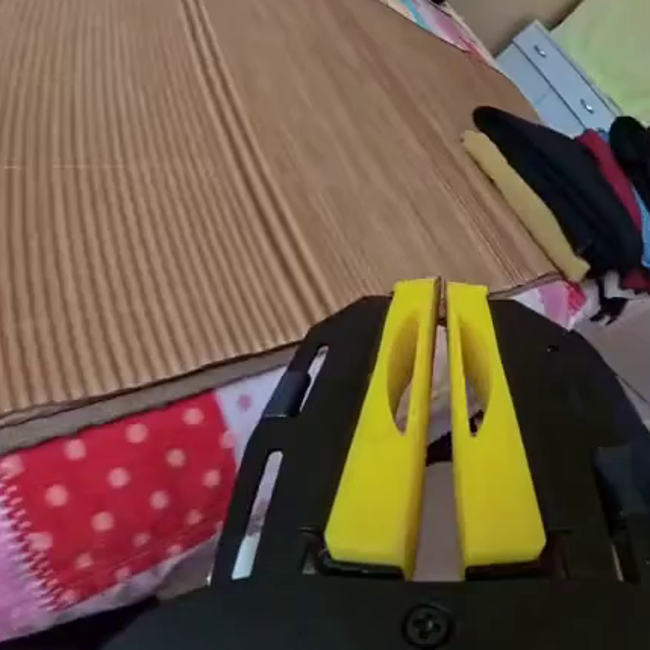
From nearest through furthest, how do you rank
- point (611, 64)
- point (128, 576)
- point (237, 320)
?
point (128, 576)
point (237, 320)
point (611, 64)

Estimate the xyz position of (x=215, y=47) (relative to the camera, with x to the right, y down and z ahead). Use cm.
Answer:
(-14.0, -29.9, 41.7)

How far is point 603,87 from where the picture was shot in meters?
1.876

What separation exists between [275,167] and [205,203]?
96mm

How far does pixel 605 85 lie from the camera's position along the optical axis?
1868 mm

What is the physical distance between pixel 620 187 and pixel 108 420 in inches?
35.48

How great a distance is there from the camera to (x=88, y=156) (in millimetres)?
273

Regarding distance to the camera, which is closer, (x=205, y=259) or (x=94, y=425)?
(x=94, y=425)

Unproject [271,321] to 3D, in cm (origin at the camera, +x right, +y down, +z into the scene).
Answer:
(-3.7, -0.2, 29.8)

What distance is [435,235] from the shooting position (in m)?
0.494

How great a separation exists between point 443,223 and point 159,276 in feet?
1.230

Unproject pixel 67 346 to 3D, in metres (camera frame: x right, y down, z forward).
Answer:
(-0.140, 0.013, 0.214)

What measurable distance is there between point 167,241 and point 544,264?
59.4cm

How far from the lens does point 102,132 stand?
287 millimetres

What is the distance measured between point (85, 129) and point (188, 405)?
214mm

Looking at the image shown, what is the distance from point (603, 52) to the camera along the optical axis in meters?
1.809

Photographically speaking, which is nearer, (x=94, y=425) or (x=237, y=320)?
(x=94, y=425)

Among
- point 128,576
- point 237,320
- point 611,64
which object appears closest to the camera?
point 128,576

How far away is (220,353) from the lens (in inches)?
10.42

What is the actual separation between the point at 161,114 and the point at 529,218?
605mm

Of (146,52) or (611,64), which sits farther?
(611,64)

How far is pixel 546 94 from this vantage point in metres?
2.043

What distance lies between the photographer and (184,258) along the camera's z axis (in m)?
0.283
